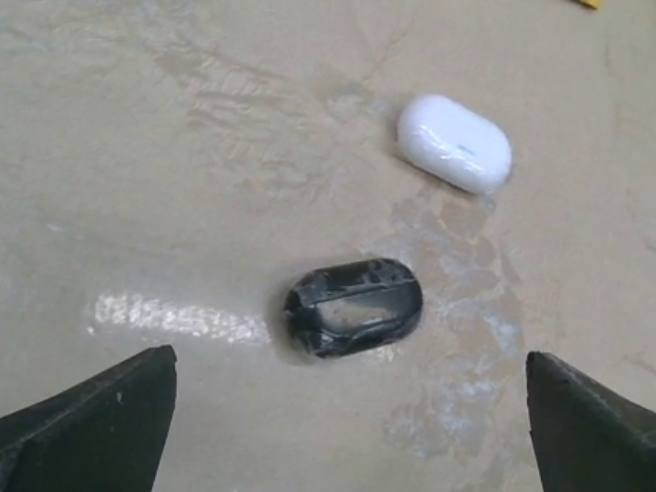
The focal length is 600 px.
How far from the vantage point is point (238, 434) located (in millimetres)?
250

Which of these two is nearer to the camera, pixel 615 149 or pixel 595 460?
pixel 595 460

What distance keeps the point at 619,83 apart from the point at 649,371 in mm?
195

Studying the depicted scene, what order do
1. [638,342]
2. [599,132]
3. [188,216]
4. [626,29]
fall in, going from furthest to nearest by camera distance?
[626,29] → [599,132] → [638,342] → [188,216]

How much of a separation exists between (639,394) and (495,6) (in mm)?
253

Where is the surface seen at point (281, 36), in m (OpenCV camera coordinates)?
(-0.022, -0.102, 0.298)

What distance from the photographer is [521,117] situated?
35.3 cm

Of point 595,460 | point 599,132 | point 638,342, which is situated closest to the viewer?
point 595,460

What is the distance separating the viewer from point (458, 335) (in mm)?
303

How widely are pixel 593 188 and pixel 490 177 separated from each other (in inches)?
4.02

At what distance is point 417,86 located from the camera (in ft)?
1.07

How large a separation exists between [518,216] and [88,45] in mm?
231

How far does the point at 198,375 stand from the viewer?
249 millimetres

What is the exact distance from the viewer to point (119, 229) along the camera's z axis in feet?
0.82

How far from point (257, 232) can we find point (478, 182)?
118mm

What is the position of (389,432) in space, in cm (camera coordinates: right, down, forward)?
(2.9, 8.8, 27.7)

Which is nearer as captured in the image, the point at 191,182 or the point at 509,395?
the point at 191,182

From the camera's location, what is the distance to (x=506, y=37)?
0.36 m

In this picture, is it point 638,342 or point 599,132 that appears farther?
point 599,132

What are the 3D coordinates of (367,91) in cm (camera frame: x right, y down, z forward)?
(2.1, -8.0, 31.2)

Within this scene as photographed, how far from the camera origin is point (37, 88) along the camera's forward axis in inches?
9.80

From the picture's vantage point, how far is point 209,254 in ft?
0.86

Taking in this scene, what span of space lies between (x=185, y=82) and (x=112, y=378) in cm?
18.3
